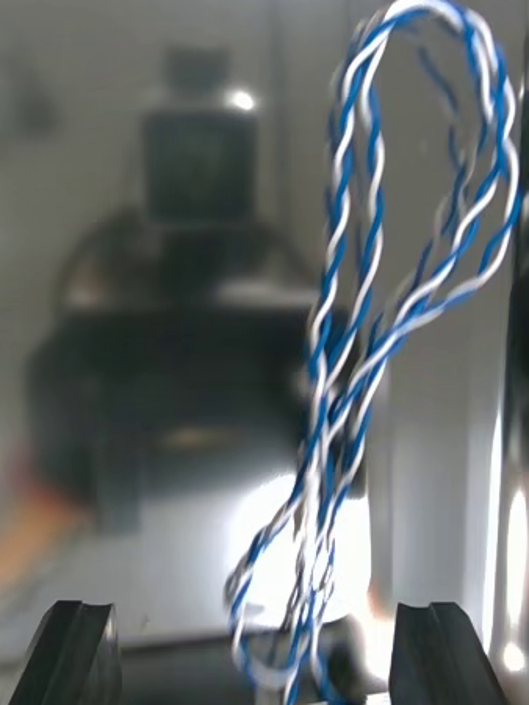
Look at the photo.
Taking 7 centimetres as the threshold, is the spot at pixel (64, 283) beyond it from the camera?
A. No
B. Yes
B
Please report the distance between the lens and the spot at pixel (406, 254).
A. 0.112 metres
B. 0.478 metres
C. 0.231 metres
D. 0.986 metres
A
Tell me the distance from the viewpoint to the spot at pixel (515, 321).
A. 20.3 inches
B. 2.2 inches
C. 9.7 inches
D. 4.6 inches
D
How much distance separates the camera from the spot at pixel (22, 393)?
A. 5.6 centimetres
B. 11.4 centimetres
B
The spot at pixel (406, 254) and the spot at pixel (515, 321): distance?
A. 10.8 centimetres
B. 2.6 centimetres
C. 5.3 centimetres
B
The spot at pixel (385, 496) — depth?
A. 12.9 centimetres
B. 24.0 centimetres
A
